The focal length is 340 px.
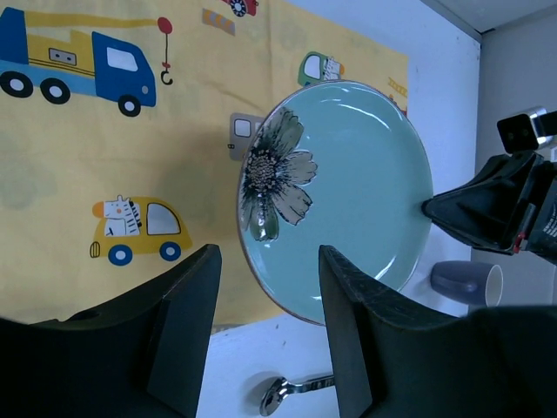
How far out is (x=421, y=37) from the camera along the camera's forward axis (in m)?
0.58

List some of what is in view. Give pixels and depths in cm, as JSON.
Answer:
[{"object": "spoon", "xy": [278, 396], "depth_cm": 39.3}]

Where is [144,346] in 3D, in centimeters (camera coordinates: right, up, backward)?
(-2.8, -2.7, -6.9)

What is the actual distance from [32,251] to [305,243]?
0.676ft

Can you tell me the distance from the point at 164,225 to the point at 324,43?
30.3 centimetres

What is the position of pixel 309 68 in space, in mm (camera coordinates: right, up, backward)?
(35, 179, -417)

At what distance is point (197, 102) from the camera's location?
12.78 inches

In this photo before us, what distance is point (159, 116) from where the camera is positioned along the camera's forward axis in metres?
0.30

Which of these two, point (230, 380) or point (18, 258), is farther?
point (230, 380)

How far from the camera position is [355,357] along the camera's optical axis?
0.256ft

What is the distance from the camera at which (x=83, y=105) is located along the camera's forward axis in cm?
26.5

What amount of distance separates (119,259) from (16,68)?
158mm

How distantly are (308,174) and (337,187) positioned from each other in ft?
0.10

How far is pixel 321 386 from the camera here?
46.1 centimetres

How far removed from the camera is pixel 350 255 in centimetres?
29.8

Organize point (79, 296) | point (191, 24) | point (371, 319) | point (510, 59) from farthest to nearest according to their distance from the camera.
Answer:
point (510, 59) > point (191, 24) > point (79, 296) > point (371, 319)

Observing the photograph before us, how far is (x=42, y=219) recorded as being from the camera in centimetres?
25.2

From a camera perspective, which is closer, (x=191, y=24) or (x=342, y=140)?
(x=342, y=140)
